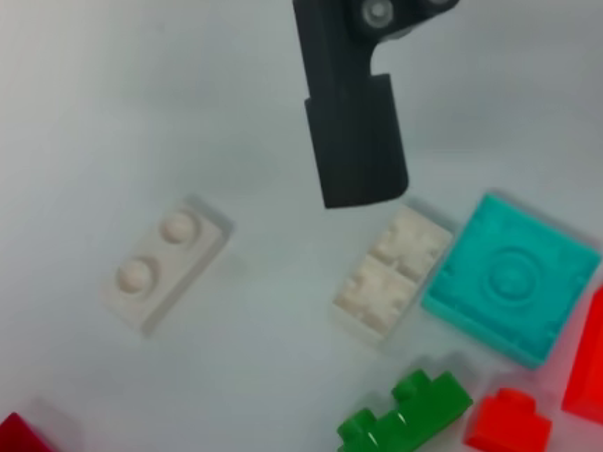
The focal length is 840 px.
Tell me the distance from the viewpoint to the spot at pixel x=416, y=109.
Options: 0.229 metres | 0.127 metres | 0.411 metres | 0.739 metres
0.229 metres
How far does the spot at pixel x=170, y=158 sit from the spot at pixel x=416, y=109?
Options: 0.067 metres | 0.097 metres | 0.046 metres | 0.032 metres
0.067 metres
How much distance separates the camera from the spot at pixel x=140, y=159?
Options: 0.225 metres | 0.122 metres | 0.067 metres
0.225 metres
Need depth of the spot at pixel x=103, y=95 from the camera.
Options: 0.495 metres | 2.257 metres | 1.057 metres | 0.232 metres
0.232 metres
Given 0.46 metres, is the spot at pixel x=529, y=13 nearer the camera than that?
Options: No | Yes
Yes
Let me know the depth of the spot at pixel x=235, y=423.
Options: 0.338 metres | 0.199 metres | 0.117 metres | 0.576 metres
0.199 metres
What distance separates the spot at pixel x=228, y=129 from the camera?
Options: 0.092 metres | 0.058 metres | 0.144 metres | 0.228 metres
0.228 metres
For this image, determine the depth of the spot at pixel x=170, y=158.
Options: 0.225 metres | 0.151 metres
0.225 metres
